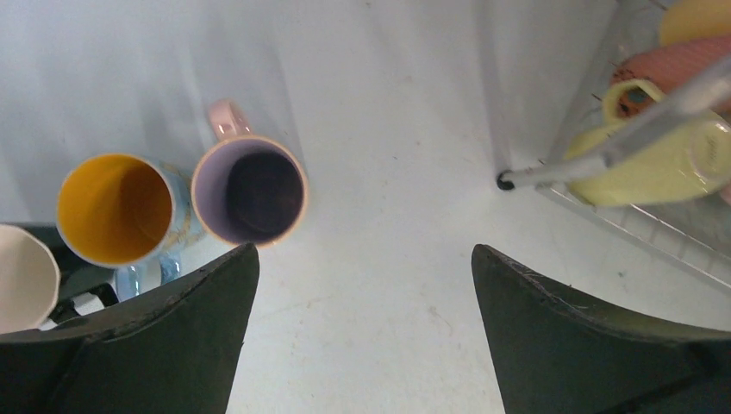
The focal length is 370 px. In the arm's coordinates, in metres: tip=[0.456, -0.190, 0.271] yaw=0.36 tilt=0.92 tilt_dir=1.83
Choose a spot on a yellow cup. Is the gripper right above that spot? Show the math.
Yellow cup: pixel (678, 170)
Spot straight below the gripper: (336, 233)
Offset right in the image ≈ 0.251 m
Offset up in the image ≈ 0.049 m
Image right, in the arm's axes = (cos(yaw), sin(yaw)) = (cos(0.36), sin(0.36)) = (0.936, 0.352)
Image up, in the arm's axes = (-sin(yaw), cos(yaw)) = (-0.352, 0.936)
Move = offset right * image right + offset up * image up = 0.251 * (0.936, 0.352) + 0.049 * (-0.352, 0.936) = (0.218, 0.134) m
New position = tip + move = (0.456, -0.190) + (0.218, 0.134) = (0.674, -0.056) m
Length of the move = sqrt(0.218^2 + 0.134^2) = 0.256 m
Lined up (within 0.02 m)? 0.256 >= 0.02, so no
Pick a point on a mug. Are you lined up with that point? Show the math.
Mug: pixel (128, 222)
Spot straight below the gripper: (336, 233)
Offset right in the image ≈ -0.199 m
Offset up in the image ≈ 0.014 m
Image right, in the arm's axes = (cos(yaw), sin(yaw)) = (cos(0.36), sin(0.36)) = (0.936, 0.352)
Image up, in the arm's axes = (-sin(yaw), cos(yaw)) = (-0.352, 0.936)
Move = offset right * image right + offset up * image up = -0.199 * (0.936, 0.352) + 0.014 * (-0.352, 0.936) = (-0.191, -0.057) m
New position = tip + move = (0.456, -0.190) + (-0.191, -0.057) = (0.265, -0.247) m
Length of the move = sqrt((-0.191)^2 + (-0.057)^2) = 0.199 m
Lined up (within 0.02 m)? 0.199 >= 0.02, so no
